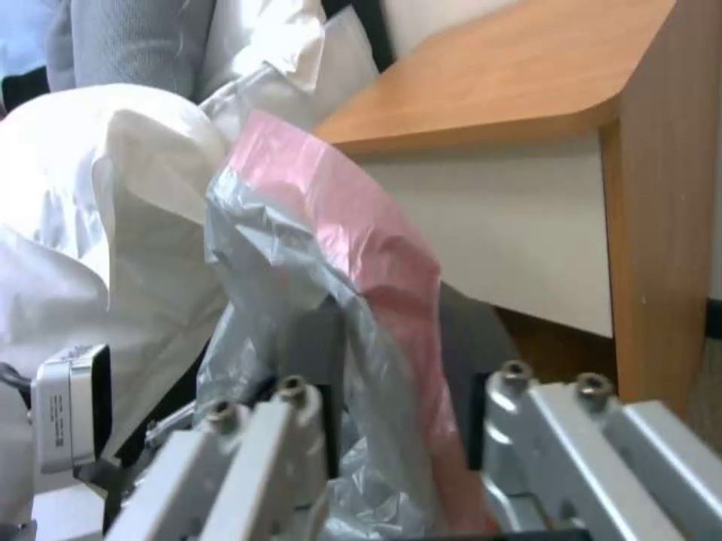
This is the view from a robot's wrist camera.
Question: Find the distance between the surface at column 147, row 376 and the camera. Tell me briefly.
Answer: Depth: 448 millimeters.

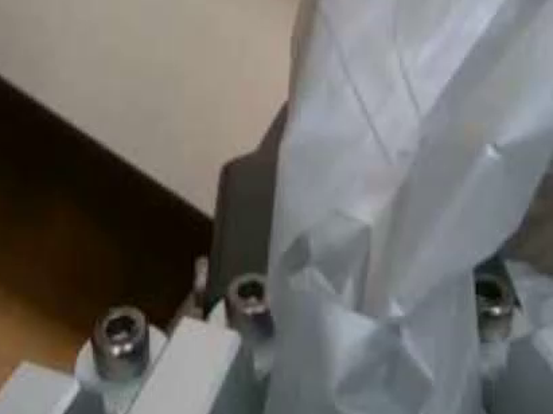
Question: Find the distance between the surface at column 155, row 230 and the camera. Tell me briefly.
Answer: Depth: 662 millimeters.

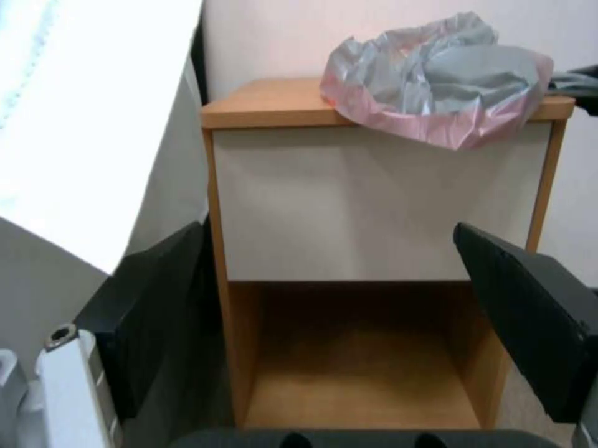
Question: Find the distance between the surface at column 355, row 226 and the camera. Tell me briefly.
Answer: Depth: 362 millimeters.

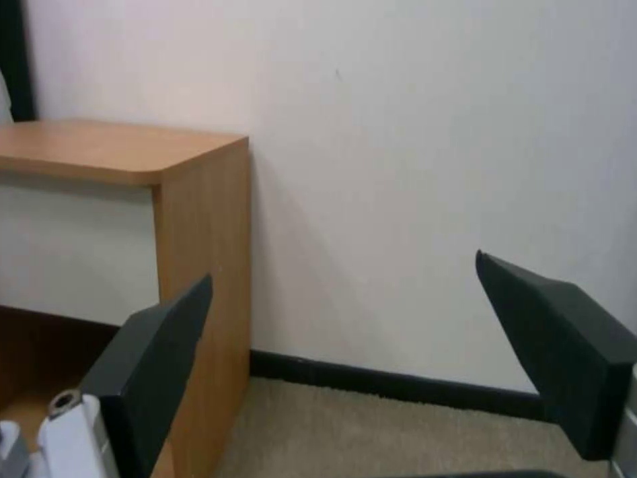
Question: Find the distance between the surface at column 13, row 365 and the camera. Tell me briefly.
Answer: Depth: 598 millimeters.

